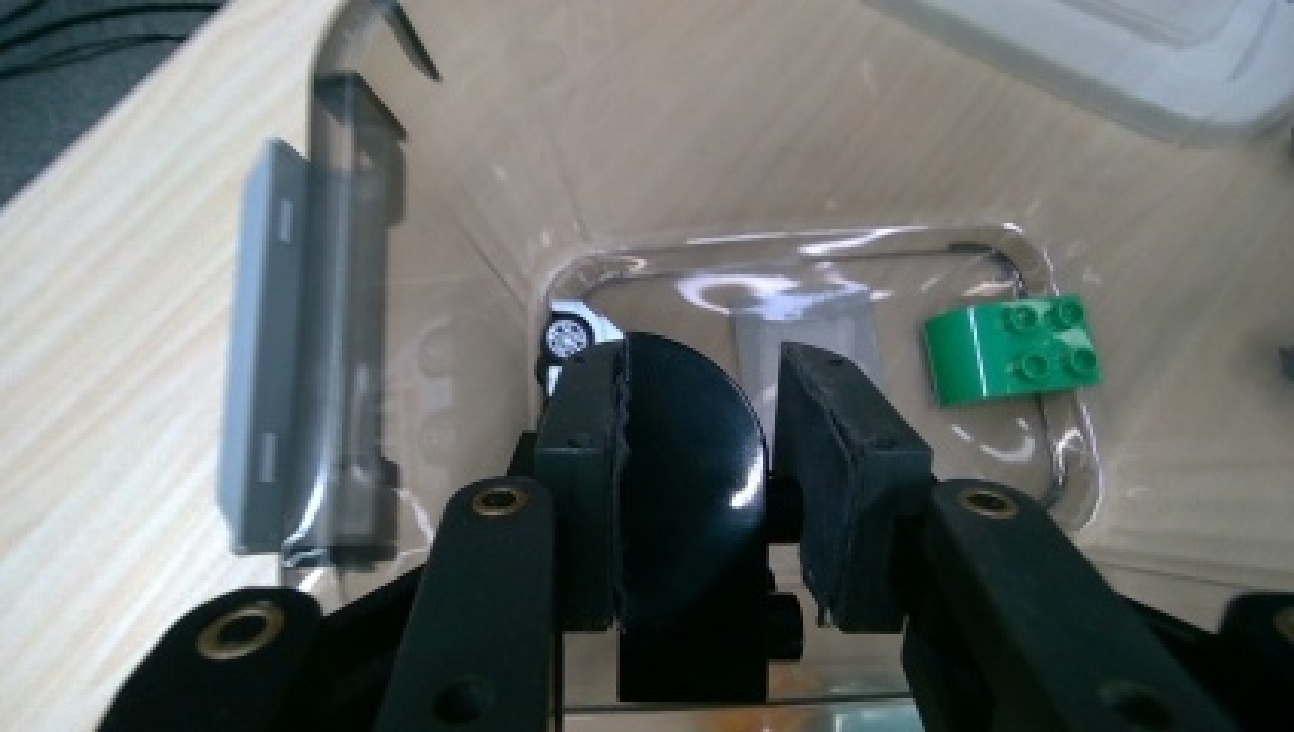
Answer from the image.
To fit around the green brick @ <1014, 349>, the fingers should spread 3.1 centimeters.
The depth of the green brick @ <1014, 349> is 22.1 centimeters.
